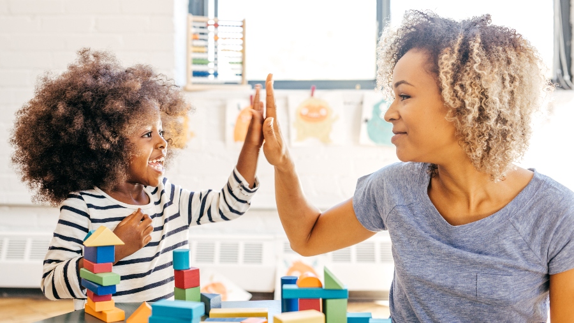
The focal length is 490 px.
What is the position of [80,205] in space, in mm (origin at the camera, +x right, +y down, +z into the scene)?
(-458, 98, 1090)

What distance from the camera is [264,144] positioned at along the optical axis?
1118 mm

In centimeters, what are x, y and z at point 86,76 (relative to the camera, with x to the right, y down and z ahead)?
(-49, -21, 121)

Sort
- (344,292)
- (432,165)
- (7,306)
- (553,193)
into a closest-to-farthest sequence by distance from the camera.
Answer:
1. (344,292)
2. (553,193)
3. (432,165)
4. (7,306)

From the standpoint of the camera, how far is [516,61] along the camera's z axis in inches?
34.4

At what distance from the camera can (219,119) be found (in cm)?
241

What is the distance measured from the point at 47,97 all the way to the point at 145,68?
28cm

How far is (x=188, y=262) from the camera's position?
77 cm

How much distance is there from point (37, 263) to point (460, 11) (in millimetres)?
2388

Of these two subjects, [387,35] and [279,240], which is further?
[279,240]

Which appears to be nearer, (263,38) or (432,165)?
(432,165)

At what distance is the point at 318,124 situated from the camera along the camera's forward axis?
2.39 m

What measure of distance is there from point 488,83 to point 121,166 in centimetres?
82

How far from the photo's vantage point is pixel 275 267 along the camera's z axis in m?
2.28

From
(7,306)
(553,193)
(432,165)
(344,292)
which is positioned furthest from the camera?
(7,306)

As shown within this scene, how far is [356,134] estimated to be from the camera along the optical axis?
7.93ft

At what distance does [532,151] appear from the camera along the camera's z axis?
2369 mm

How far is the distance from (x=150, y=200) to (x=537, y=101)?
879 mm

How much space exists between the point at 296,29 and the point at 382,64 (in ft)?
4.98

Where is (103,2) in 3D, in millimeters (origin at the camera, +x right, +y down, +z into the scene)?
(-856, -743, 2299)

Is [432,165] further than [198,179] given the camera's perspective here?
No

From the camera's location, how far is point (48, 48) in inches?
92.1

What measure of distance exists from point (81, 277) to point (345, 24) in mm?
2013
